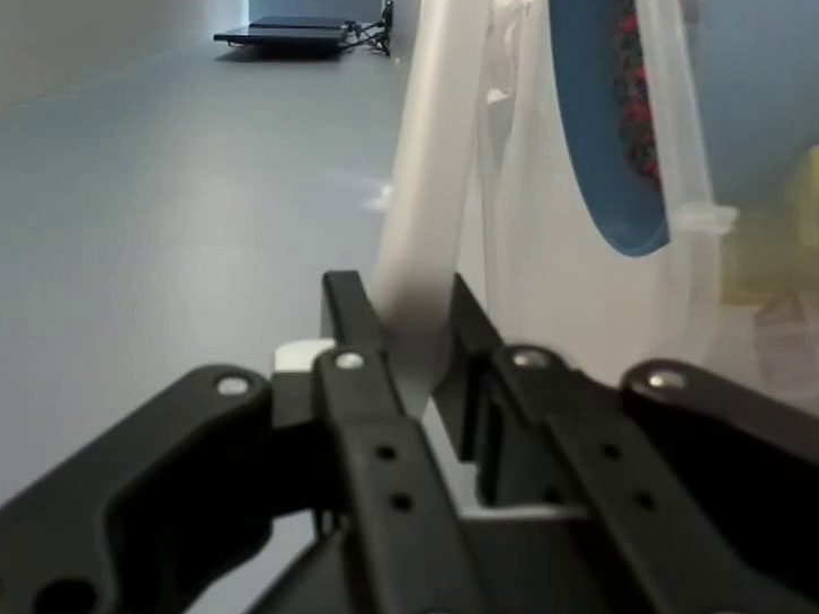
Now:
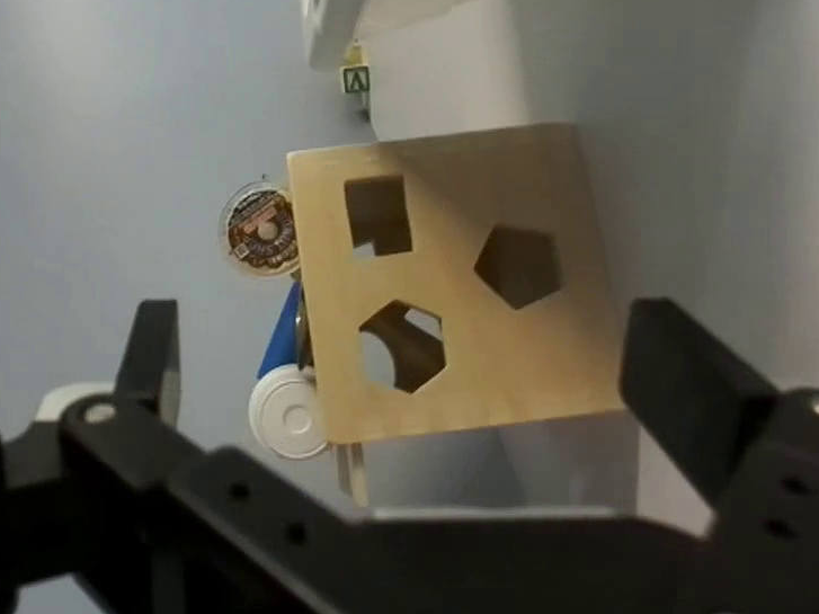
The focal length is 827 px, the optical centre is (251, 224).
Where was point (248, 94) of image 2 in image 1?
hidden
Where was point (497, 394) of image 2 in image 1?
out of view
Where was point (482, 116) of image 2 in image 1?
hidden
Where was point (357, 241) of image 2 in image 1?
out of view
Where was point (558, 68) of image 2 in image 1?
hidden
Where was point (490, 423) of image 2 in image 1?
out of view
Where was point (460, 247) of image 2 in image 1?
out of view
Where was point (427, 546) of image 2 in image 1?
on the gripper
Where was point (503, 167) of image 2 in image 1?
out of view
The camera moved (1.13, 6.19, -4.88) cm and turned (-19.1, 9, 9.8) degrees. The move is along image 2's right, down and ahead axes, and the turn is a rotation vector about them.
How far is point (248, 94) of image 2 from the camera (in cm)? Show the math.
In image 1: hidden, so can't triangulate
Depth by eye ≈ 113.2 cm
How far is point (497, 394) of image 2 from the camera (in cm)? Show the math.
In image 1: out of view, so can't triangulate
Depth by eye ≈ 37.1 cm
